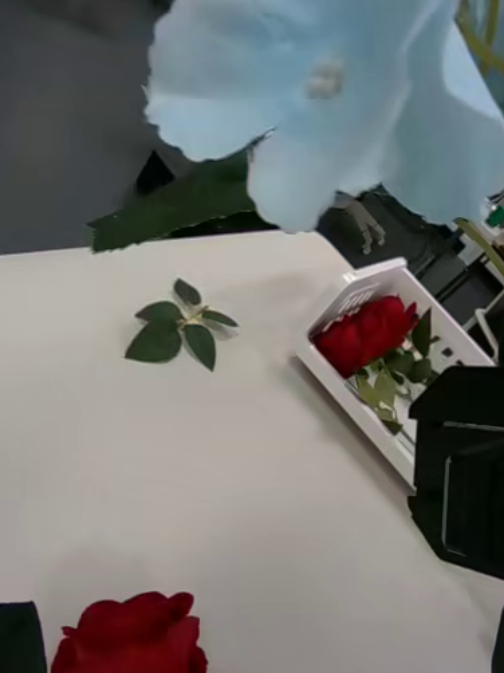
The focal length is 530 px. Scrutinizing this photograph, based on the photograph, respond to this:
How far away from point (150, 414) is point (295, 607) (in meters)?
0.202

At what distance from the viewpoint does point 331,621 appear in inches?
16.85

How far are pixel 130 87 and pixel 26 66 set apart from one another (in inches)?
27.16

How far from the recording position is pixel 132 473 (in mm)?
413

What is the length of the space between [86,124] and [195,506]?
244.5 centimetres

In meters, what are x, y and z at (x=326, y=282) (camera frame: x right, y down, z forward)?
(0.126, -0.091, 0.892)

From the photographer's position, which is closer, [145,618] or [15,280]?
[145,618]

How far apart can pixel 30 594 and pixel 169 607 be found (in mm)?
92

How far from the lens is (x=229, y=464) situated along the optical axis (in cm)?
48.0

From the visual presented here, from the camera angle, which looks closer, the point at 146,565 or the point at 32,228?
the point at 146,565

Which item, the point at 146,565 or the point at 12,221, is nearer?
the point at 146,565

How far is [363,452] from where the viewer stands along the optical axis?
623 mm

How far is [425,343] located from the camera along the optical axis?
2.468ft

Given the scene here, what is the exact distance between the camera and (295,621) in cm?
40.8

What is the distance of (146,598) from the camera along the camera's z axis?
283 mm

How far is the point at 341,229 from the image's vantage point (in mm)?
3511

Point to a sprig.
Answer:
(177, 326)

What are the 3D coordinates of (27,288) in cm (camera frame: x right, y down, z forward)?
(-20.1, -4.2, 47.9)
